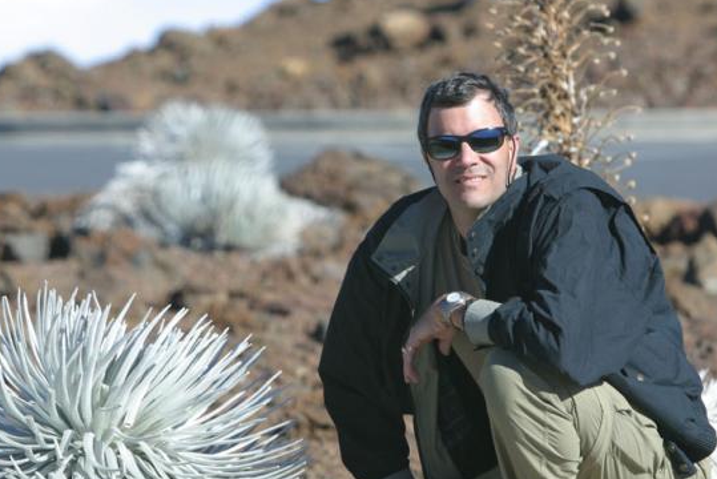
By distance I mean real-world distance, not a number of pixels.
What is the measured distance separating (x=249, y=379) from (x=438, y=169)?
4.42 meters

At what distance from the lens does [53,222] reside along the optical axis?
17.3 m

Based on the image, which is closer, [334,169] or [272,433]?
[272,433]

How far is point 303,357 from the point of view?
36.1ft

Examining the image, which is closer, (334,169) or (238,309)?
(238,309)

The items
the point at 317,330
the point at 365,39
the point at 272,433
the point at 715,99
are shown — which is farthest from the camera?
the point at 365,39

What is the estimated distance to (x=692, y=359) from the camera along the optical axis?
1072cm

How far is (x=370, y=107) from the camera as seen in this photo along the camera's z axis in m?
52.0

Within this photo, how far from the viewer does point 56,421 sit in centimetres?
569

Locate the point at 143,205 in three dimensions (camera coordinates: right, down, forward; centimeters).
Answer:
(-137, -22, 1687)

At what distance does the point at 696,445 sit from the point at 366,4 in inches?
2470

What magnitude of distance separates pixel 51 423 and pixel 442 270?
94 cm

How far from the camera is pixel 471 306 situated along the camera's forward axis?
17.9ft

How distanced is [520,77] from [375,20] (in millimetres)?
54028

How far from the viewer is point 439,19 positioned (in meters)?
58.5

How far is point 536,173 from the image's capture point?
5.71 m

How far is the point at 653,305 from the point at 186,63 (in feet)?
198

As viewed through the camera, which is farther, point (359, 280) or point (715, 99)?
point (715, 99)

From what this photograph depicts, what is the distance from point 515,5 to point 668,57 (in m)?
42.3

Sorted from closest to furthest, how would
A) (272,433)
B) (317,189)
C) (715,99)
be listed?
(272,433), (317,189), (715,99)

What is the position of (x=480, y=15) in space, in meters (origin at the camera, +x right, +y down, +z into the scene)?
(2.66, -4.87, 57.52)

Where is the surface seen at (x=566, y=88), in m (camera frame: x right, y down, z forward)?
(0.62, -0.45, 7.91)

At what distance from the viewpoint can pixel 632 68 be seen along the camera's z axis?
49.2 m
